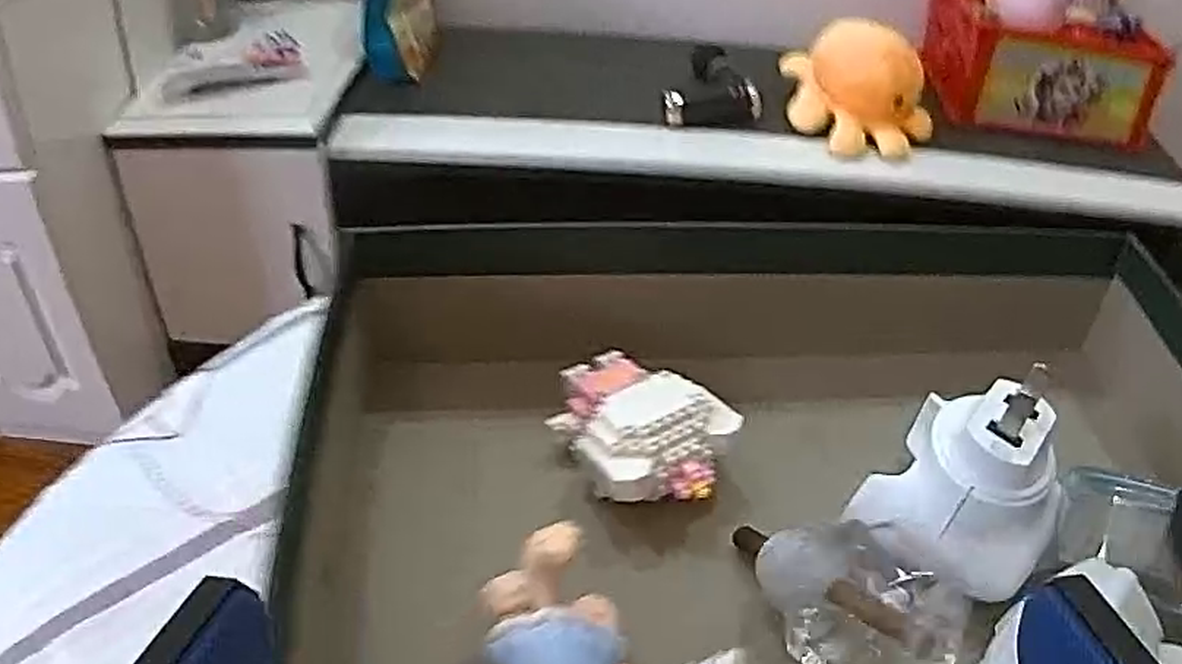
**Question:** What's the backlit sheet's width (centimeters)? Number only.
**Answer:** Not in this picture.

